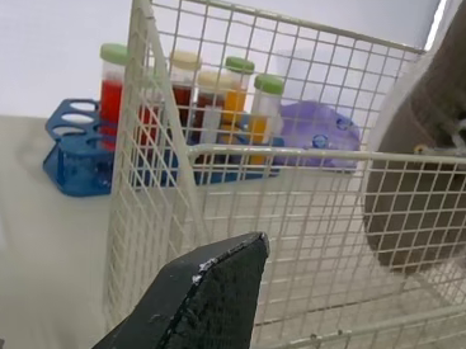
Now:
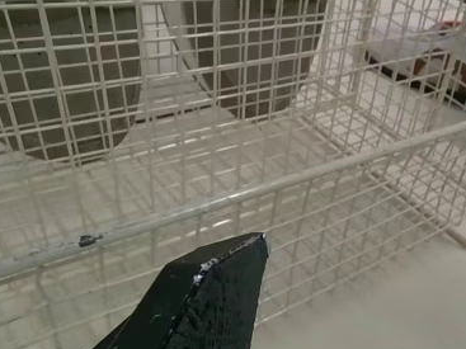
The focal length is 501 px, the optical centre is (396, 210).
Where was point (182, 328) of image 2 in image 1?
on the gripper
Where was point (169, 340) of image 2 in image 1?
on the gripper
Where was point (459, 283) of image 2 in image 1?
out of view
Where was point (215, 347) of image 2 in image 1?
on the gripper
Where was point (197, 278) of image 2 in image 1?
on the gripper
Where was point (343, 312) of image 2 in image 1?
out of view
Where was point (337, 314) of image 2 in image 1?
out of view
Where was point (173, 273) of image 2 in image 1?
on the gripper
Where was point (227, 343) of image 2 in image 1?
on the gripper
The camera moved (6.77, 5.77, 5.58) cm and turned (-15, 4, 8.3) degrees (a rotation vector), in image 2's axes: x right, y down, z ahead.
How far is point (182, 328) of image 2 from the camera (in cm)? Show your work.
In image 1: it moves with the camera, so can't triangulate
Depth by eye ≈ 6.3 cm
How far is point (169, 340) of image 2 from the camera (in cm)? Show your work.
In image 1: it moves with the camera, so can't triangulate
Depth by eye ≈ 6.1 cm
